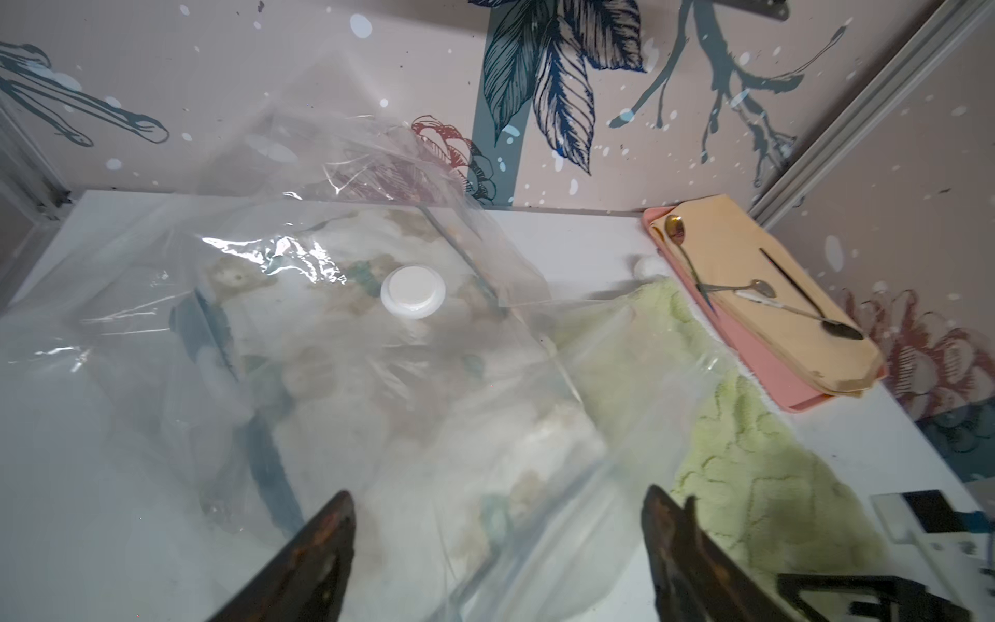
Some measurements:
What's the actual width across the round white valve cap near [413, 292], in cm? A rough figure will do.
That'd be about 6 cm.
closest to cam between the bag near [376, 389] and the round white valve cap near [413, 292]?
That's the bag.
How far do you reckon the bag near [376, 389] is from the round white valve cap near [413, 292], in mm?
Looks like 93 mm.
